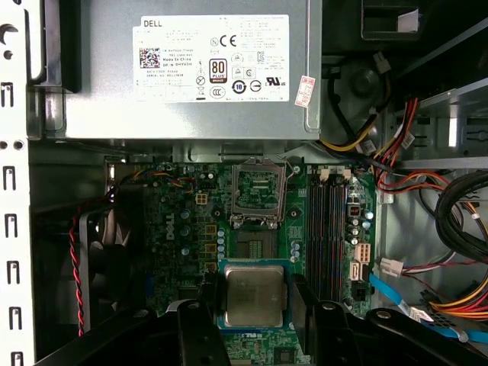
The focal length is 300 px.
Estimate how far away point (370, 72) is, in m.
0.30
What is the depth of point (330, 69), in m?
0.30
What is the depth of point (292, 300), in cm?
14.6
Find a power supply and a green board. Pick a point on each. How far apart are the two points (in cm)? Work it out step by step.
Power supply: at (191, 69), depth ~ 15.0 cm
Green board: at (184, 229), depth ~ 29.1 cm
Gap across the image ~ 10.4 cm
Depth gap = 29.1 - 15.0 = 14.1 cm
Straight-line distance = sqrt(gap across the image**2 + depth gap**2) = sqrt(10.4**2 + 14.1**2) = 17.5 cm
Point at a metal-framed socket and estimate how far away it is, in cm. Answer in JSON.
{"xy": [258, 191], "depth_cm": 29.6}
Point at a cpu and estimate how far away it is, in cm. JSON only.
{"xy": [253, 296], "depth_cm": 15.6}
